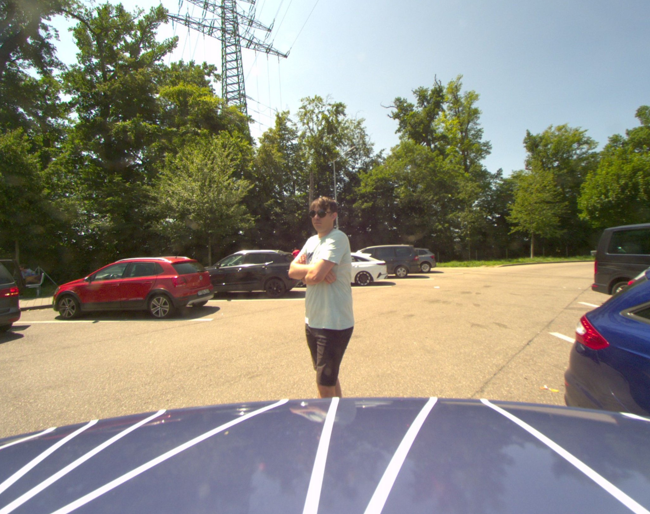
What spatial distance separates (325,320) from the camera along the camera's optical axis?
2.02 metres

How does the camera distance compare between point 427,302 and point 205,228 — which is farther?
point 205,228

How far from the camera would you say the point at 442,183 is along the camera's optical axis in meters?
27.3

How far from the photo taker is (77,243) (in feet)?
63.5

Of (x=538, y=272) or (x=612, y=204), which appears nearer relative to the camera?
(x=538, y=272)

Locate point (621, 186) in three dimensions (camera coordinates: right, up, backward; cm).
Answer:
(2494, 590, -2307)

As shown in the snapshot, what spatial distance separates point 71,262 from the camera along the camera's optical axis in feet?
64.2

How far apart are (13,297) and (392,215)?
26.6 meters

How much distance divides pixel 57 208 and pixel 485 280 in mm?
19656

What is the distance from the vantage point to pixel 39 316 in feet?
28.4

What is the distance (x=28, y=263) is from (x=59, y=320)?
15.6 m

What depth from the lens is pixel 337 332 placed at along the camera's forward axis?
79.5 inches

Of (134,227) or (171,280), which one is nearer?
(171,280)

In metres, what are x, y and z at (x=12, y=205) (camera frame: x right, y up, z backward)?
(-12.80, 2.11, -12.45)

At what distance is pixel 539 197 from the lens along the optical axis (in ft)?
83.6

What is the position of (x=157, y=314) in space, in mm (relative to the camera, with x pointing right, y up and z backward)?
(-3887, -1333, -6963)

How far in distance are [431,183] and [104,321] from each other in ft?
100

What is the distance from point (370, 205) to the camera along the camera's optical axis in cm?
2525

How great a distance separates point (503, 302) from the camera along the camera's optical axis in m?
8.13

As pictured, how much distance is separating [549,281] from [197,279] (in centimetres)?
1386

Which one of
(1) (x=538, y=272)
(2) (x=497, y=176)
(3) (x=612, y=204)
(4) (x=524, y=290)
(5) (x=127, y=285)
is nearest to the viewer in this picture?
(5) (x=127, y=285)

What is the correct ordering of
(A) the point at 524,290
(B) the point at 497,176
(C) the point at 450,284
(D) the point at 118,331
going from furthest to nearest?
(B) the point at 497,176
(C) the point at 450,284
(A) the point at 524,290
(D) the point at 118,331

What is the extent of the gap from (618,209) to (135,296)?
33.9m
